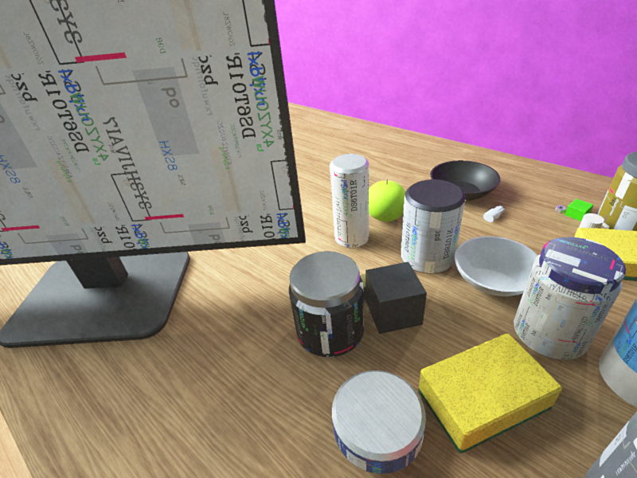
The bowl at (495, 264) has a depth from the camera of 0.531 m.
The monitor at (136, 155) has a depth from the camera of 0.417 m.
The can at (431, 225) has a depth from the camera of 0.479 m.
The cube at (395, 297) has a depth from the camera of 0.432 m.
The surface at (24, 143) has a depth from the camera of 0.407 m.
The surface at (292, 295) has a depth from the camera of 0.412 m.
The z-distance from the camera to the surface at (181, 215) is 0.466 m.
